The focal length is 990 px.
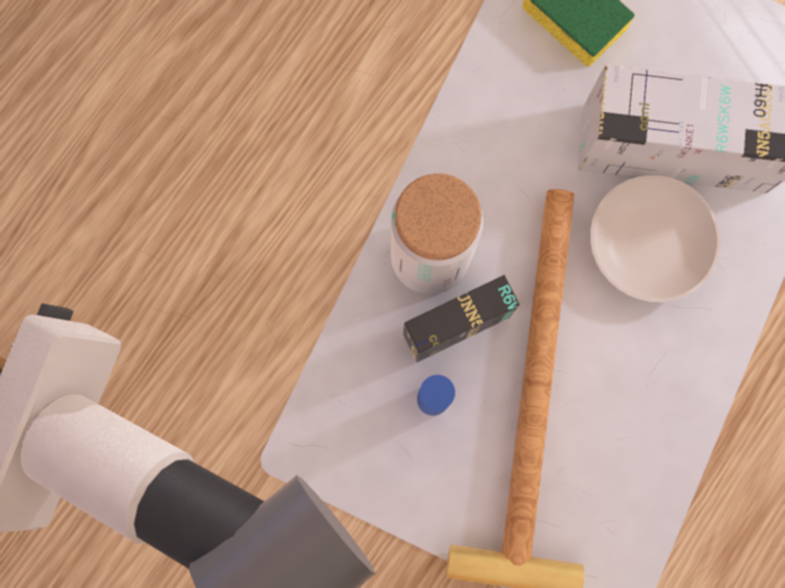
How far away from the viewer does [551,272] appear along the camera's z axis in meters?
0.848

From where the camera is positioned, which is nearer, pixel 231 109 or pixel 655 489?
pixel 655 489

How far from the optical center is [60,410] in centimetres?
48.7

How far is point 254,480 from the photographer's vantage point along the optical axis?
0.844m

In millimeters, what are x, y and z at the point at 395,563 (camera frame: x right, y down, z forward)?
(3, 227, 832)

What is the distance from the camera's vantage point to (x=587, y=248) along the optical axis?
0.878 meters

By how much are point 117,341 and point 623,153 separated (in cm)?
48.0

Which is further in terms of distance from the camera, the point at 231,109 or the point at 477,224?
the point at 231,109

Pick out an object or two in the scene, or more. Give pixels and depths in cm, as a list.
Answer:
- bowl (655, 238): 87.5 cm
- hammer (530, 429): 82.5 cm

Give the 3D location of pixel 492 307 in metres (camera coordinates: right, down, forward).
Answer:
(0.080, 0.011, 0.793)

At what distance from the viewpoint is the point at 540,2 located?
88.7 centimetres

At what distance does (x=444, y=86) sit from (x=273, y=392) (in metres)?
0.317

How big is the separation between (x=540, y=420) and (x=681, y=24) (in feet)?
1.293

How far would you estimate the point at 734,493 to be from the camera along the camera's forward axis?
0.843 metres

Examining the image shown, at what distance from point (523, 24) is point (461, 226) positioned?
0.927ft

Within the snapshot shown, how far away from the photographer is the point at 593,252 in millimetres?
854

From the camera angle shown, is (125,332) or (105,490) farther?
(125,332)

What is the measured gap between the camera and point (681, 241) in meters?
0.875
